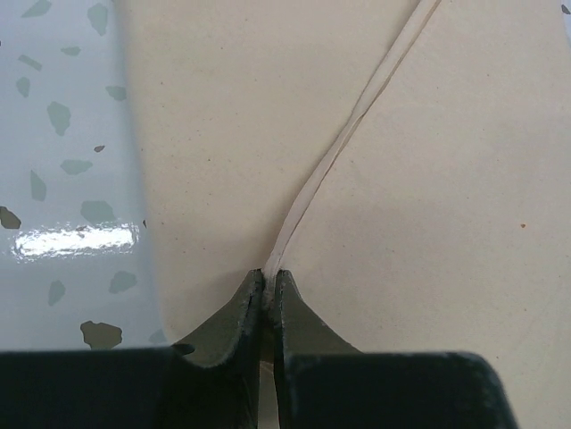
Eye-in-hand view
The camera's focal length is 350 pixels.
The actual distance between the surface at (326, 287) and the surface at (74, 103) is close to 0.159 meters.
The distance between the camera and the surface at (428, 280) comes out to 0.192 meters.
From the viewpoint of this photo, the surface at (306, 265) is 0.184 meters away.
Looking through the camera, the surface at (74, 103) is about 0.174 meters away.
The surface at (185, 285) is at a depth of 0.179 meters.
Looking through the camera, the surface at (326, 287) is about 0.184 meters away.
